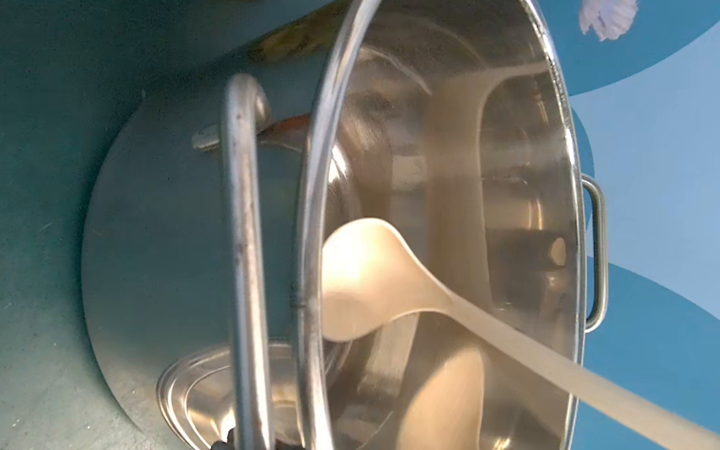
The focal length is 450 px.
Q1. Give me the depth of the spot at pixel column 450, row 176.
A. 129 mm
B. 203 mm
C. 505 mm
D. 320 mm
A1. D

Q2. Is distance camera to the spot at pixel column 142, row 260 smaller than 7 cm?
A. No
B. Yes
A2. A

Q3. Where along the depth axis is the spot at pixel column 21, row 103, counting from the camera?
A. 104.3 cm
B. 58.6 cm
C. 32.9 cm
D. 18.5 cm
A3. D

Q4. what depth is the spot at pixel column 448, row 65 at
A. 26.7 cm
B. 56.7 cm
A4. A

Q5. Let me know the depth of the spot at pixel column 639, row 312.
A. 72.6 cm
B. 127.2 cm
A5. A

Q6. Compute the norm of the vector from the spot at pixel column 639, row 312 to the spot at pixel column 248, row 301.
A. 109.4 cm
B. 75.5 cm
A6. B

